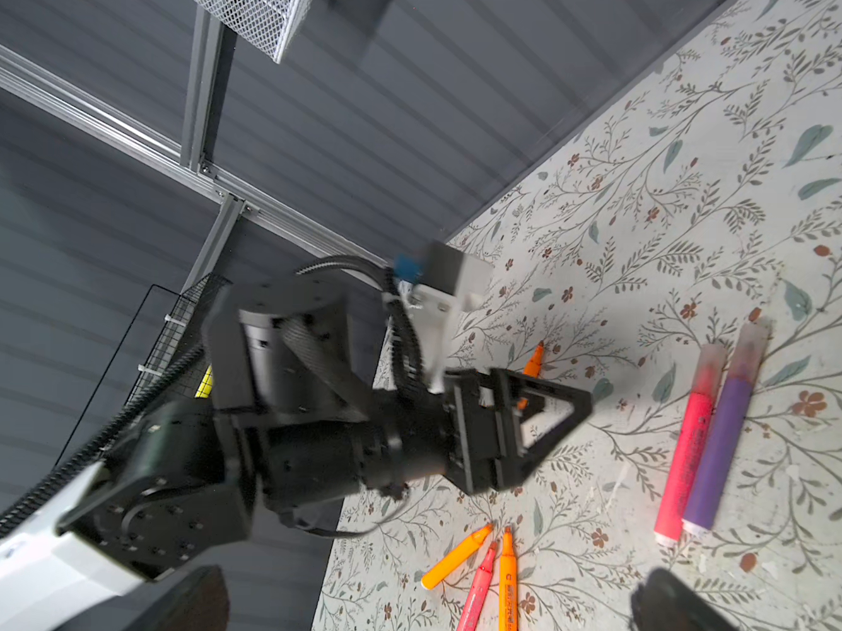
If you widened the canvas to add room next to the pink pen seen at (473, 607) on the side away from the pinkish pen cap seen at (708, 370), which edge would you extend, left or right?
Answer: Left.
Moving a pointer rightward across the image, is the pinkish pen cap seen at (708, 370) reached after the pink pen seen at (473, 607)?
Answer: Yes.
